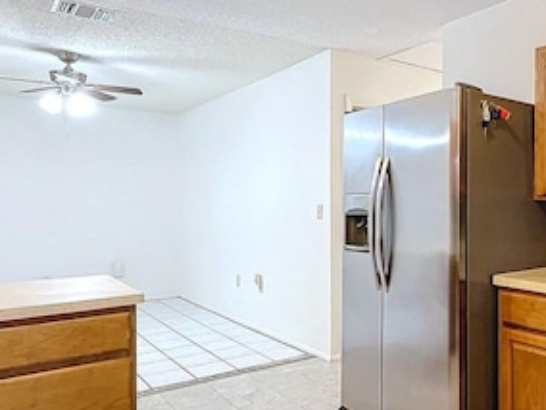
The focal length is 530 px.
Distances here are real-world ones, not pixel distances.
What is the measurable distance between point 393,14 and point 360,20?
23 centimetres

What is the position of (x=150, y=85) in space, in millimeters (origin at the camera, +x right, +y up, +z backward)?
(-1138, 1194, -5600)

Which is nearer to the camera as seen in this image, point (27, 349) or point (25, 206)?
point (27, 349)

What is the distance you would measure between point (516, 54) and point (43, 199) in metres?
5.39

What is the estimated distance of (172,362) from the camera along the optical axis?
439 centimetres

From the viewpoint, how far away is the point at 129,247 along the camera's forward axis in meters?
6.91

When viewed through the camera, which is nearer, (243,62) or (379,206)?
(379,206)

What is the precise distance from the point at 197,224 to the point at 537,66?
4860mm

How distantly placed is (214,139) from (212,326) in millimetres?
2037

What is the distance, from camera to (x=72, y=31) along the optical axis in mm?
3970

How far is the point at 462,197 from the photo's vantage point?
2238 millimetres

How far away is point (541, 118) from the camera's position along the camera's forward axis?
7.83 feet

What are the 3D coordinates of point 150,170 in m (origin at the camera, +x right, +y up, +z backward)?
(-1.42, 0.44, -7.01)

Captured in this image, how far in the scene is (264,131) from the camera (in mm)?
5105

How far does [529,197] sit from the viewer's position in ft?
7.99

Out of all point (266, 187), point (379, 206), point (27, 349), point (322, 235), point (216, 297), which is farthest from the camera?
point (216, 297)

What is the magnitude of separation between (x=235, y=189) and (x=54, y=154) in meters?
2.22

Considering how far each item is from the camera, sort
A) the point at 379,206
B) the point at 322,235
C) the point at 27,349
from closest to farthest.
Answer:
1. the point at 27,349
2. the point at 379,206
3. the point at 322,235

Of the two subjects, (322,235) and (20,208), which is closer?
(322,235)

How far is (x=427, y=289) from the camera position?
239cm

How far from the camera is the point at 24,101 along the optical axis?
6363 mm

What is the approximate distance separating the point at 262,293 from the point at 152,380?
4.63 ft

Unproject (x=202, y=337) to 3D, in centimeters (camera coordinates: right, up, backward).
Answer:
(-58, -120, -509)
